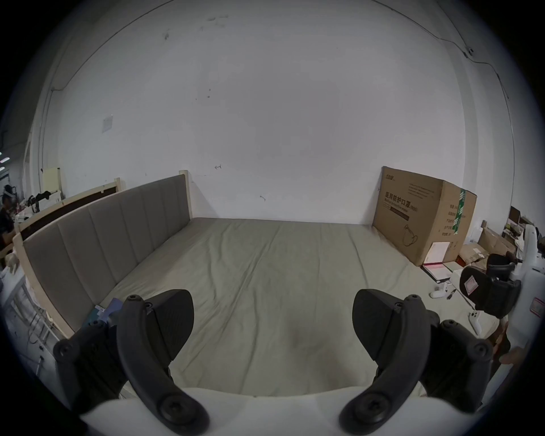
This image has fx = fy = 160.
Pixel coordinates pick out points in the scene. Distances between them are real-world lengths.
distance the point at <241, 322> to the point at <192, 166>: 1102 mm.
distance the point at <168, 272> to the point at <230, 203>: 701 mm.
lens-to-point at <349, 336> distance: 361 mm.
